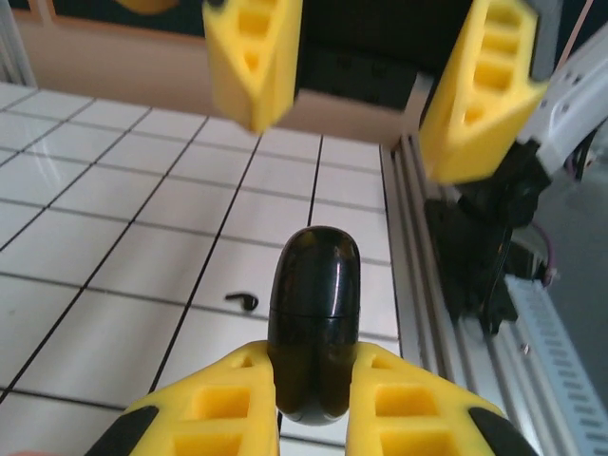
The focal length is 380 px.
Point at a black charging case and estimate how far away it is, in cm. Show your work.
Location: (315, 324)
Edges: (307, 423), (319, 226)
Size in the image = sqrt((319 - 307)^2 + (423 - 226)^2) = 197 px
Physical size ≈ 4.3 cm
Distance from the camera = focal length * physical size / size in the image = 380 * 4.3 / 197 = 8.3 cm
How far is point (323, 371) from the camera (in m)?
0.076
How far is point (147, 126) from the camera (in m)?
0.600
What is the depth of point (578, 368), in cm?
34.8
